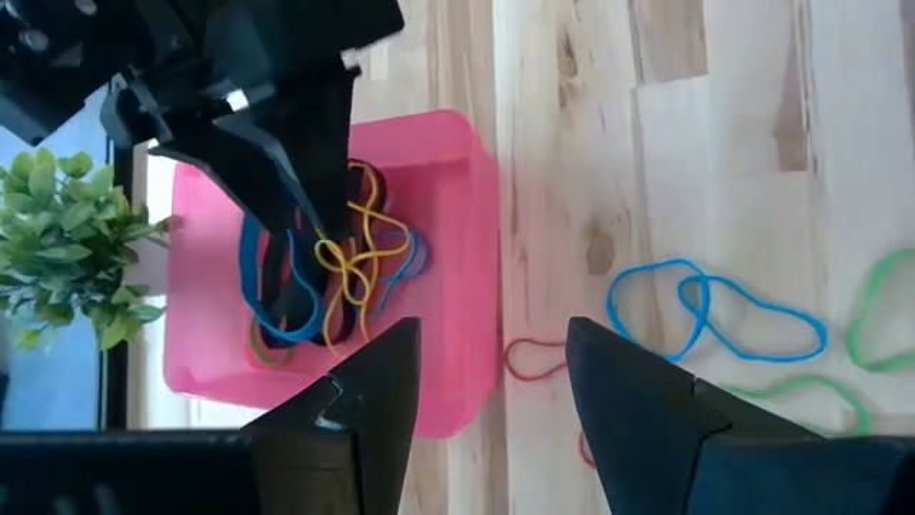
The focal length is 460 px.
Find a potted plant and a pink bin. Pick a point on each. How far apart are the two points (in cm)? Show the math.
Potted plant: pixel (75, 229), depth ≈ 33.1 cm
Pink bin: pixel (433, 162), depth ≈ 33.6 cm
Gap across the image ≈ 26.4 cm
Depth gap = 33.6 - 33.1 = 0.5 cm
Straight-line distance = √(gap across the image² + depth gap²) = √(26.4² + 0.5²) = 26.4 cm
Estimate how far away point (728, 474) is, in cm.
5.4
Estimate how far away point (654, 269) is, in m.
0.27
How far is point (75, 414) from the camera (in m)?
0.47
